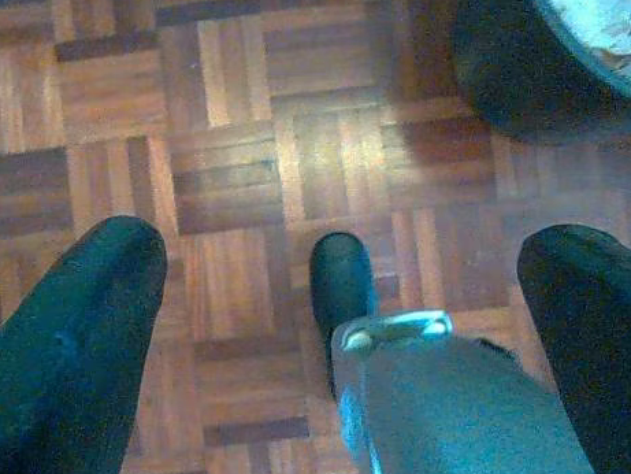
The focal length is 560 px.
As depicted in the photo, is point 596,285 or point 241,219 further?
point 241,219

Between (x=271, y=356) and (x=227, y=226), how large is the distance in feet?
0.518

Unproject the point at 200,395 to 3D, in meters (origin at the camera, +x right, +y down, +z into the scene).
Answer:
(-0.133, 0.183, 0.639)

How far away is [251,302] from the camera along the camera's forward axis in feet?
2.086

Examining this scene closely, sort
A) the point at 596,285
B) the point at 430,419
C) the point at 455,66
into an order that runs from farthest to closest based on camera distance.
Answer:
the point at 455,66
the point at 430,419
the point at 596,285

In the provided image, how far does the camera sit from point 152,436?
0.644 m

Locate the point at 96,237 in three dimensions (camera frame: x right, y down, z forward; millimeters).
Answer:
(-34, 0, 85)

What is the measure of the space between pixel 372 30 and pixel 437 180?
0.618ft

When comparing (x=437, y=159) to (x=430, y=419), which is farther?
(x=437, y=159)

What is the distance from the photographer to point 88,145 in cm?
63.6

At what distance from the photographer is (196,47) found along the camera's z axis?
2.071 ft

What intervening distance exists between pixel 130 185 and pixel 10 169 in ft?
0.478

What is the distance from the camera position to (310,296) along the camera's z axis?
2.083 ft

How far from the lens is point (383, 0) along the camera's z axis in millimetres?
626

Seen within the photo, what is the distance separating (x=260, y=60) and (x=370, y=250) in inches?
9.98

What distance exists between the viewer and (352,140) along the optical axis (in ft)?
2.083

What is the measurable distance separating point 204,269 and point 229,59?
0.245 m

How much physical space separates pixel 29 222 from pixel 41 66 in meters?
0.185

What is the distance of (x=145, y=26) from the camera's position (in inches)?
24.83

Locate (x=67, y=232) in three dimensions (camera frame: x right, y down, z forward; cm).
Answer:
(-29.2, -0.5, 64.2)

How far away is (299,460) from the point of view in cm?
64.0

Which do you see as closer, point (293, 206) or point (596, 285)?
point (596, 285)

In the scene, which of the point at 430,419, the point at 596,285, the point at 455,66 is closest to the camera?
the point at 596,285
